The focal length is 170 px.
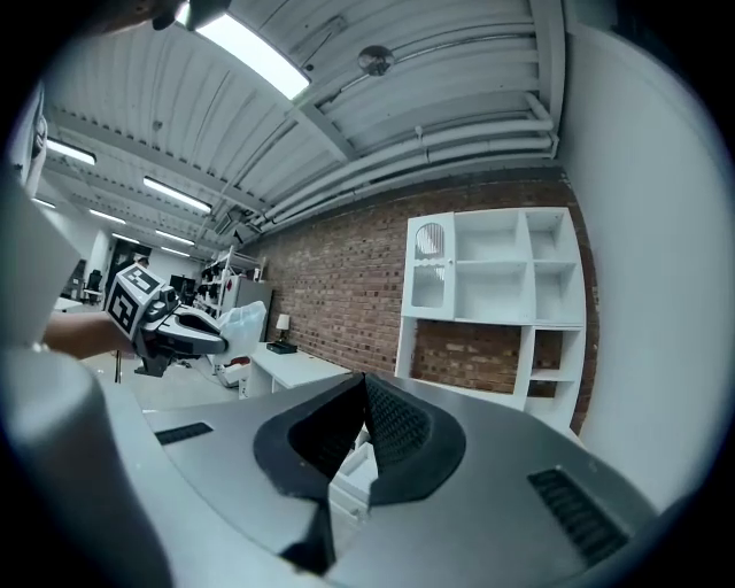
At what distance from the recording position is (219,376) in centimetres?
186.7

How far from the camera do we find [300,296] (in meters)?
2.130

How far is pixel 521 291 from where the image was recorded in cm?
83.7

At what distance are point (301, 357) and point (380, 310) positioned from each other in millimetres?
958

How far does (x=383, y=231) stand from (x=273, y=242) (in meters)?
2.205

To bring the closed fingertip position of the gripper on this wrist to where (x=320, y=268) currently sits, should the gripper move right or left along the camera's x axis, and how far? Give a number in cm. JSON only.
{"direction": "left", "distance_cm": 53.5}

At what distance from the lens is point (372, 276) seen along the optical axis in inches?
63.52

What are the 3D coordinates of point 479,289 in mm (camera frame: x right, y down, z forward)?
(757, 0, 1048)

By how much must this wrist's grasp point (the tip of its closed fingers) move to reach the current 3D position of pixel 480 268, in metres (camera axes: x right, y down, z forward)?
(0.699, -0.186, 0.836)

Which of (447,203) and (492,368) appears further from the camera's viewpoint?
(447,203)

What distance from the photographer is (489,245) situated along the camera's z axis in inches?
41.51

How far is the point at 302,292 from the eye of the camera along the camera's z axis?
6.970 feet

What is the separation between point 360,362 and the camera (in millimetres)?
1505

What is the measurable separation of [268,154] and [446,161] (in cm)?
200.6

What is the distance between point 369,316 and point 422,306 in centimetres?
63.9

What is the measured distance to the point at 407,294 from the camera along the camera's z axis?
105.4cm

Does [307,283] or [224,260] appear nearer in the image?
[307,283]

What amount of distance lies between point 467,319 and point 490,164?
1.417 meters

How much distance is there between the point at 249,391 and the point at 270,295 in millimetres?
1380

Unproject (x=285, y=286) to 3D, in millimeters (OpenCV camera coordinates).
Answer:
(-1165, -50, 2364)

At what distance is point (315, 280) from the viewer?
79.94 inches

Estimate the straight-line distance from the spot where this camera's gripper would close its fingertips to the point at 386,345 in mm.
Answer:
1378

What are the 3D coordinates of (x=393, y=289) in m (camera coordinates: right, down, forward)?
(0.230, -0.001, 1.478)

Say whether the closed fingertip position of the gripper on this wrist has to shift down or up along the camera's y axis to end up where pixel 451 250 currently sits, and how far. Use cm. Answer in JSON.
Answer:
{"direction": "up", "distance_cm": 28.4}

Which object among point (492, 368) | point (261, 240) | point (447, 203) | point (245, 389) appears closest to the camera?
point (492, 368)

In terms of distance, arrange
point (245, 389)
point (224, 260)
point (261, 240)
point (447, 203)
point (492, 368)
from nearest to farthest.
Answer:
point (492, 368) < point (447, 203) < point (245, 389) < point (224, 260) < point (261, 240)
